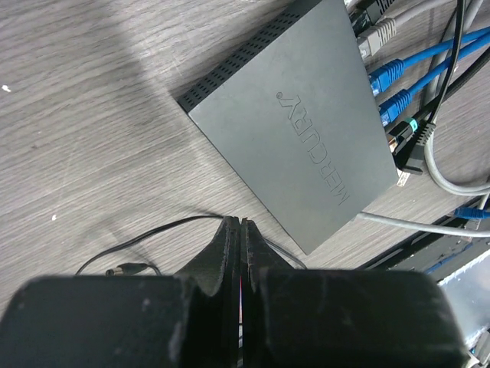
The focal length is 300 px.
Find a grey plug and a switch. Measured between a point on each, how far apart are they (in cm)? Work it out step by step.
Grey plug: pixel (375, 34), depth ≈ 18.0 cm
Switch: pixel (306, 130), depth ≈ 18.5 cm
Gap in the image plane ≈ 7.1 cm
Depth gap = 18.5 - 18.0 = 0.5 cm
Straight-line distance = √(gap in the image plane² + depth gap²) = √(7.1² + 0.5²) = 7.1 cm
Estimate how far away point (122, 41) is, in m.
0.14
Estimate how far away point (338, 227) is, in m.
0.25
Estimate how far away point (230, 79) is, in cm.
15.1
